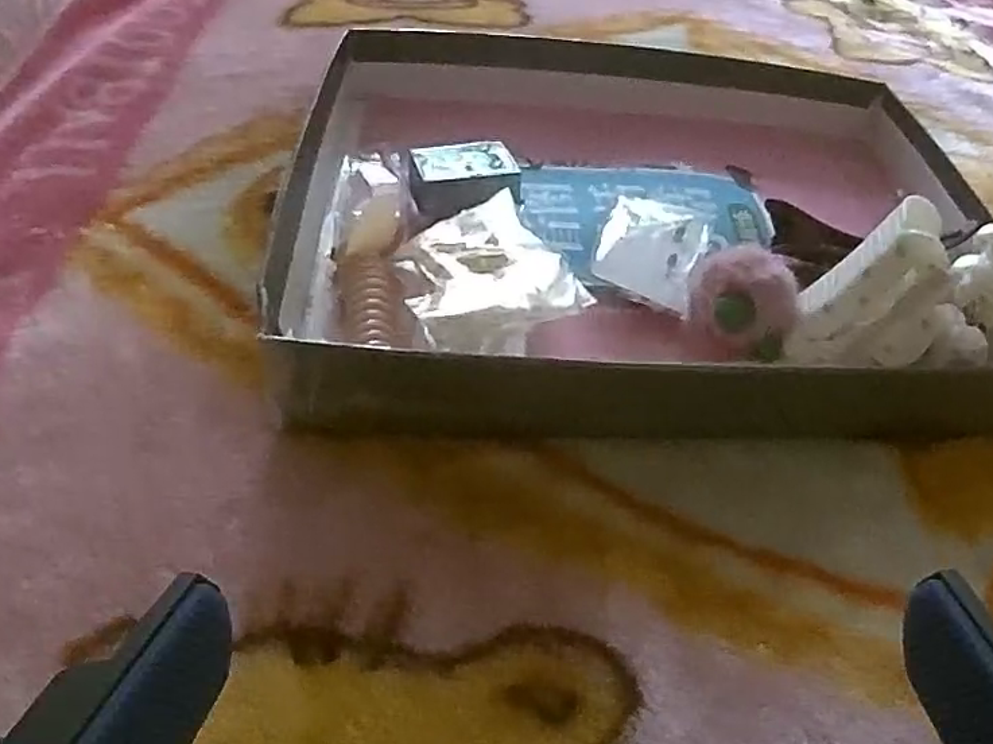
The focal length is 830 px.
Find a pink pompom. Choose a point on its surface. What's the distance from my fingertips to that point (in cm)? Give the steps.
Where the fingertips would meet: at (560, 575), depth ≈ 13.1 cm
Pink pompom: at (739, 286), depth ≈ 29.3 cm
Forward = object depth − fingertip depth = 29.3 − 13.1 = 16.2 cm
Right of the fingertips ≈ 6.4 cm
Down from the fingertips ≈ -6.1 cm
Straight-line distance = √(forward² + right² + down²) = √(16.2² + 6.4² + (-6.1)²) = 18.5 cm
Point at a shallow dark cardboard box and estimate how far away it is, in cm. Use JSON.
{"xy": [349, 390], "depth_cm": 24.7}
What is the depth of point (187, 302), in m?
0.295
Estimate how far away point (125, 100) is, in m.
0.392
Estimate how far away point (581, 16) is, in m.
0.515
